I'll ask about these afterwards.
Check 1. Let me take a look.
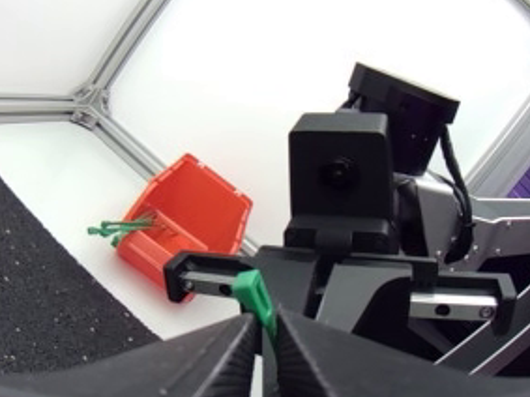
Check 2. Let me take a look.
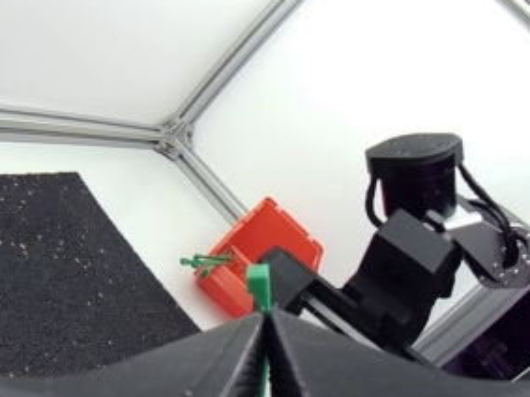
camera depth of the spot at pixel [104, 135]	29.2 inches
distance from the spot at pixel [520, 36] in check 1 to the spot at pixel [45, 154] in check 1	35.0 inches
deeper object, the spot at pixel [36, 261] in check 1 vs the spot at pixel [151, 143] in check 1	the spot at pixel [151, 143] in check 1
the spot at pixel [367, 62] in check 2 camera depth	32.3 inches
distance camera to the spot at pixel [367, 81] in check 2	32.4 inches
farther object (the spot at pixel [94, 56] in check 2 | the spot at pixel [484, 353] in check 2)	the spot at pixel [484, 353] in check 2
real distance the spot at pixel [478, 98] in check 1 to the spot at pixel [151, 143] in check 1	25.9 inches
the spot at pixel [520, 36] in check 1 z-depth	26.3 inches
